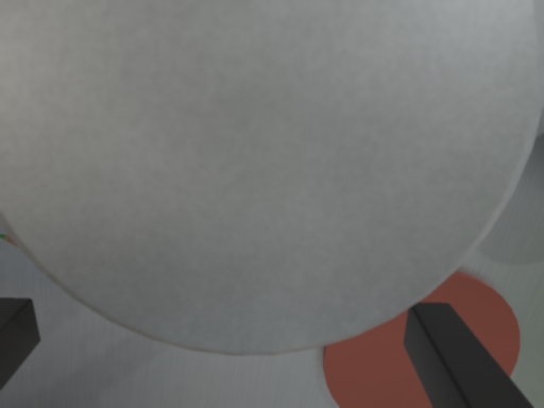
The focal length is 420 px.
Seen from the camera, which is farther off, the can near 261,156 or the coaster near 386,362?
Answer: the coaster
depth of point 397,358
Answer: 19.6 centimeters
Do you think point 100,397 or point 242,323 is closer to the camera?
Answer: point 242,323
distance the coaster near 386,362 and the can near 261,156
Answer: 17.6 centimeters
Report the depth value at point 159,343.
Answer: 19.2 centimeters
Need depth of point 370,335 from the camera.
Answer: 19.0 centimeters
the depth at point 388,342?
Answer: 19.2 centimeters
Roughly how far is point 242,323 from point 397,358 in the actual scene?
Answer: 16.1 centimeters
